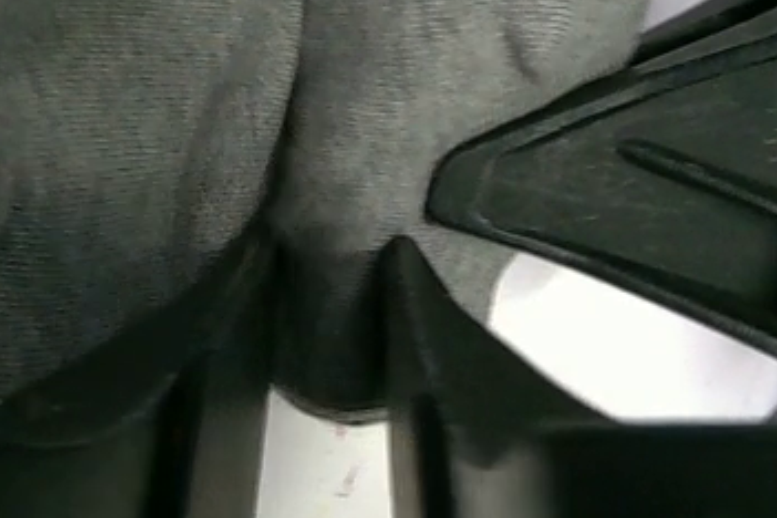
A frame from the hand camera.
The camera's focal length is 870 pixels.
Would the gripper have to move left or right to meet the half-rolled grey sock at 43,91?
For the half-rolled grey sock at 43,91, it's left.
